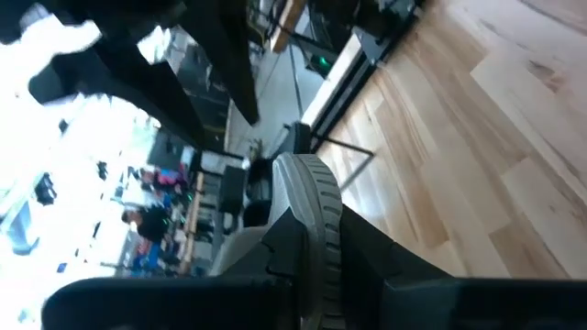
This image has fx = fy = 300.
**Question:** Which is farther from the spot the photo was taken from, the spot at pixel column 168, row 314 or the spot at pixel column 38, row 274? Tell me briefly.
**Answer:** Looks like the spot at pixel column 38, row 274.

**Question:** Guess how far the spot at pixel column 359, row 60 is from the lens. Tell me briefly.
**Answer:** Depth: 0.66m.

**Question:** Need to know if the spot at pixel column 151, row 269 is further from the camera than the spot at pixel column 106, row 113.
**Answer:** no

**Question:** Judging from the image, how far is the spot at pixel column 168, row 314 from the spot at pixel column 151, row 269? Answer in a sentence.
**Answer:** It comes to 4.15m.

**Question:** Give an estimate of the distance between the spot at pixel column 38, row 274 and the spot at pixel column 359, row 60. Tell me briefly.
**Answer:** approx 4.32m

